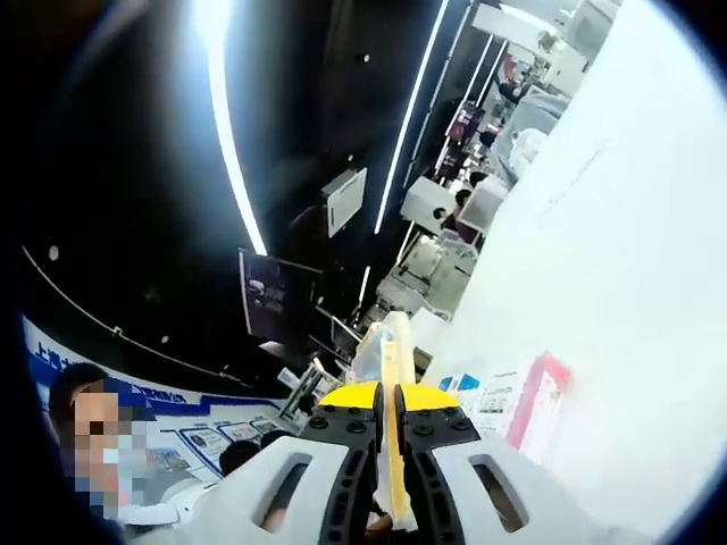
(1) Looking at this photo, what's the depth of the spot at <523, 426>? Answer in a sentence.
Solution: The depth is 0.148 m.
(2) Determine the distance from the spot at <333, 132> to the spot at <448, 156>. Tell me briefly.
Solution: About 1.866 m, straight-line.
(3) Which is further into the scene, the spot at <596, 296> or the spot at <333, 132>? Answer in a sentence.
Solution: My answer is the spot at <333, 132>.
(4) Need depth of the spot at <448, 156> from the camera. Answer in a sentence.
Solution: Its depth is about 3.454 m.
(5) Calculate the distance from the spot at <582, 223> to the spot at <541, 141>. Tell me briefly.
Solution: Estimated: 0.853 m.
